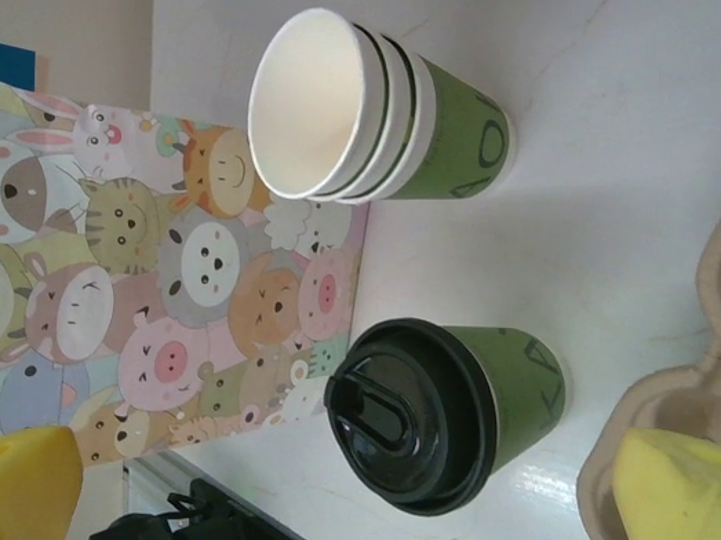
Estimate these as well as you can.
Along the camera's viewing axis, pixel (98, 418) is 29.2 cm out.
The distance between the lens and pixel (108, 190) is 27.5 cm.
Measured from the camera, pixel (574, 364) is 30.7 cm away.
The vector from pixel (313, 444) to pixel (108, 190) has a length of 28.6 cm.
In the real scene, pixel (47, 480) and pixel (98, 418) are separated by 23.4 cm, point to point.
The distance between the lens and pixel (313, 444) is 46.7 cm.
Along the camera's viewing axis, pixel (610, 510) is 24.0 cm out.
